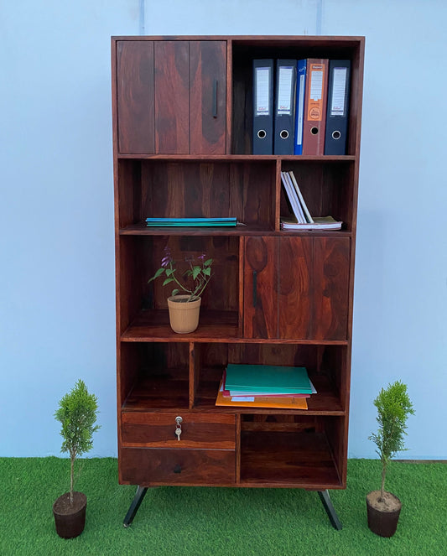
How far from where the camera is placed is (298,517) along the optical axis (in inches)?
88.4

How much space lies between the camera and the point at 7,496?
2369 mm

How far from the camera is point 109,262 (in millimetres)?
2537

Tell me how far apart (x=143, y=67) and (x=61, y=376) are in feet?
5.24

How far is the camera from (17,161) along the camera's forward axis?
2.48 metres

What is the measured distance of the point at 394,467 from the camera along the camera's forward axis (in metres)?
2.61

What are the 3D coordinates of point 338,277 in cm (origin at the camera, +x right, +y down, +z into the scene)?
(46, 0, 203)

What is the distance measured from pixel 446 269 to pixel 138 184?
61.8 inches

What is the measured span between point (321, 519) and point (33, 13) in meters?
2.67

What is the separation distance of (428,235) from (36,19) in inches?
84.7

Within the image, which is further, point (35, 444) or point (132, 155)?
point (35, 444)

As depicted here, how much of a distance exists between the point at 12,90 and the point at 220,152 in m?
1.17

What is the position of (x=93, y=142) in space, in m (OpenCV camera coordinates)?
(-0.63, -0.66, 2.45)

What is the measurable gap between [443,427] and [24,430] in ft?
7.28

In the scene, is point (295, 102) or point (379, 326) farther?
point (379, 326)

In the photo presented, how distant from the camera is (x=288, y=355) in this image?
8.15 ft

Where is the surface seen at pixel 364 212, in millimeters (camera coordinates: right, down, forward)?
(695, -323, 2488)

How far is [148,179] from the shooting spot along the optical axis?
2.34 m

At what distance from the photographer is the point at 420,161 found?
244 cm

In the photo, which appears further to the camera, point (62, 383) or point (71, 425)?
point (62, 383)

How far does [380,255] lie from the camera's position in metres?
2.52
